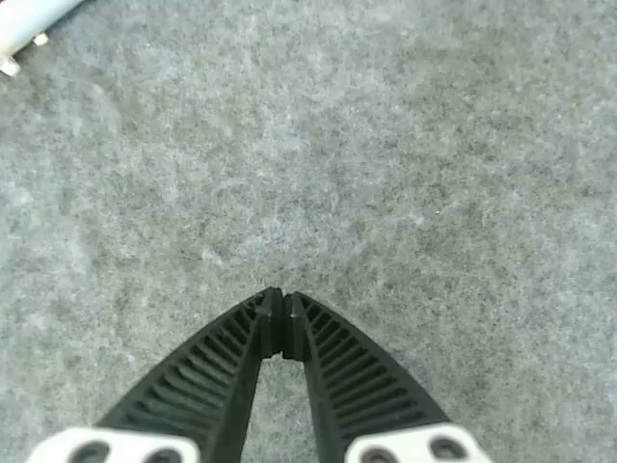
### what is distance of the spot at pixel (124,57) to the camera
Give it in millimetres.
145 millimetres

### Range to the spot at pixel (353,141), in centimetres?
14.6 centimetres

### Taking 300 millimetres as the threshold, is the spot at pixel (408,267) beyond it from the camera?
No

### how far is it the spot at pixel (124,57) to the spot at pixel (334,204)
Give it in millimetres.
85 millimetres

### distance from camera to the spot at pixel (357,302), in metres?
0.140 metres

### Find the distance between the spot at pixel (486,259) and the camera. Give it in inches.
5.7 inches

